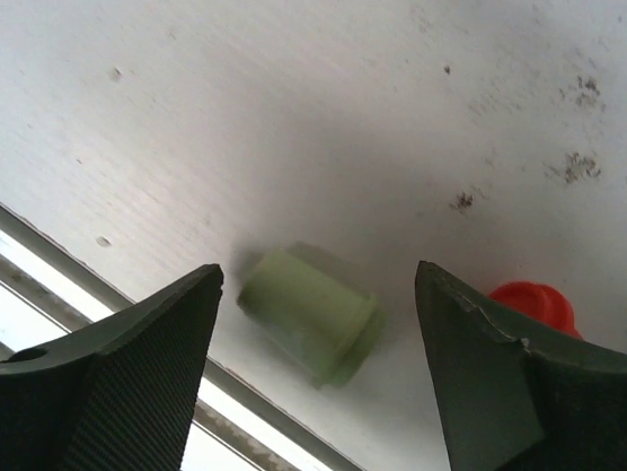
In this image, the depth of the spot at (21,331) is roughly 0.172 m.
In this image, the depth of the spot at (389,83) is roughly 0.150 m.
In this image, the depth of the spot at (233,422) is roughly 0.173 m.
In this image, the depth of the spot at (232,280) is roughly 0.164 m.
